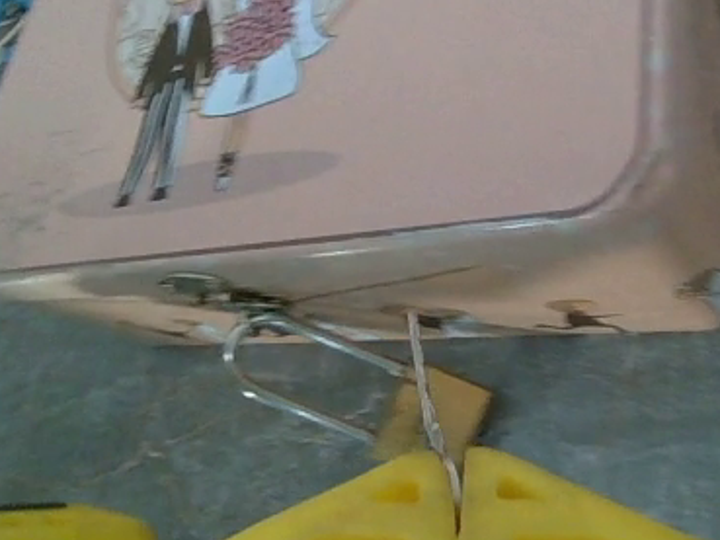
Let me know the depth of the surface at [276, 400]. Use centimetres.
26 cm
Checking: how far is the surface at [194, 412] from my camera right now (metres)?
0.30 m
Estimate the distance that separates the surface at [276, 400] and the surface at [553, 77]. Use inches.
6 in
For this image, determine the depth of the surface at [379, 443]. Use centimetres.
24 cm
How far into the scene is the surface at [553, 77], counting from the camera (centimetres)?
14 cm
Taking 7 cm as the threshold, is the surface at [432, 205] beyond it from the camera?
yes
